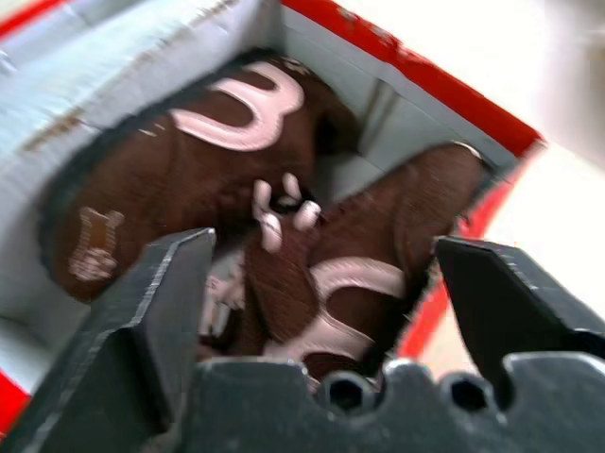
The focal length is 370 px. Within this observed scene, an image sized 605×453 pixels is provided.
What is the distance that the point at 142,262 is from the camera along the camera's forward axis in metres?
0.072

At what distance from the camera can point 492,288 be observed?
77 mm

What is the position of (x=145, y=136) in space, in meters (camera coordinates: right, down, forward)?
(-0.062, -0.037, 0.152)

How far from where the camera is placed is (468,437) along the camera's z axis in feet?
0.160

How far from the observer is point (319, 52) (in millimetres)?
191

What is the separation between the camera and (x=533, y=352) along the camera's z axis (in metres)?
0.065

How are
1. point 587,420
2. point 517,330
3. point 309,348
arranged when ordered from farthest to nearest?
1. point 309,348
2. point 517,330
3. point 587,420

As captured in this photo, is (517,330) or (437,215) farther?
(437,215)

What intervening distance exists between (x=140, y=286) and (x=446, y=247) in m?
0.074

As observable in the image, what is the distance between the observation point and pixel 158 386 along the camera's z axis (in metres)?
0.064

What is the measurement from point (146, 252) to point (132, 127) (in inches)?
3.85

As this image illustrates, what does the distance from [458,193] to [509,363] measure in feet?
0.340

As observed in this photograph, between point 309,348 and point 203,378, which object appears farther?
point 309,348

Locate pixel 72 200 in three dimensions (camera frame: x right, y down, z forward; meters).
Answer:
(-0.086, -0.010, 0.141)

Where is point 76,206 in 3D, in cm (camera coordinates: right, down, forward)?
(-8.5, -0.8, 14.2)

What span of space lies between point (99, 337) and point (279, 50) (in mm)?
188

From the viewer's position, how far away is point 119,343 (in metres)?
0.059

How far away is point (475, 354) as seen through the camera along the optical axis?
0.277 feet

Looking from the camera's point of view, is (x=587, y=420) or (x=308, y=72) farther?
(x=308, y=72)

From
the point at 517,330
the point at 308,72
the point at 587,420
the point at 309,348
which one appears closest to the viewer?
the point at 587,420

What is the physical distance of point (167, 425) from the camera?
0.223 feet

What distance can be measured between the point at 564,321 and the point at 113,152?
15.2cm
